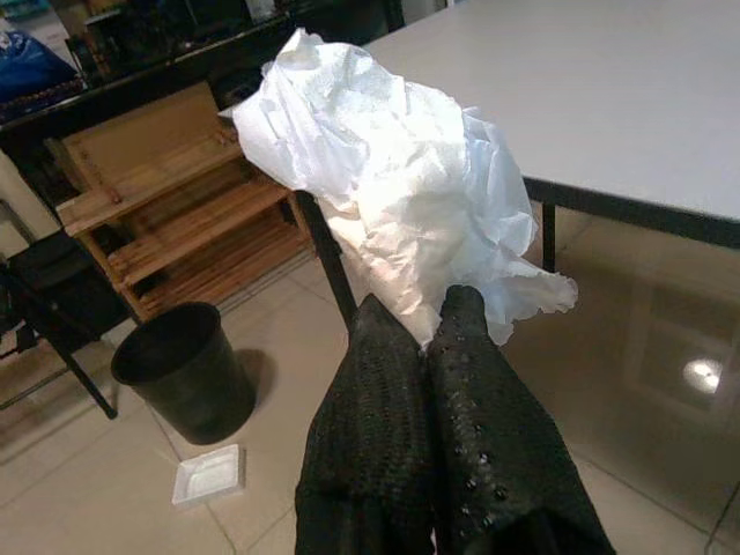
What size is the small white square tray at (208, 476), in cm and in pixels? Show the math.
Real size ≈ 15.0 cm
Endpoints: (174, 487), (243, 465)
Size in the image = √((243 - 174)² + (487 - 465)²) = 72 px
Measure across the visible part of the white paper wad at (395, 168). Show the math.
Real size ≈ 8.2 cm
Endpoints: (283, 48), (531, 314)
Size in the image = √((531 - 283)² + (314 - 48)²) = 364 px
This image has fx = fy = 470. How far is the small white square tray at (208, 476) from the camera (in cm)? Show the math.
Depth = focal length × real size / size in the image = 470 × 15.0 / 72 = 97.9 cm
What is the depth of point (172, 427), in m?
1.051
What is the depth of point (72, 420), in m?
1.229
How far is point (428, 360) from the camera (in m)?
0.075
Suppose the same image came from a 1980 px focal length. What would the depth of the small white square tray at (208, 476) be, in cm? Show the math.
Depth = focal length × real size / size in the image = 1980 × 15.0 / 72 = 412.5 cm
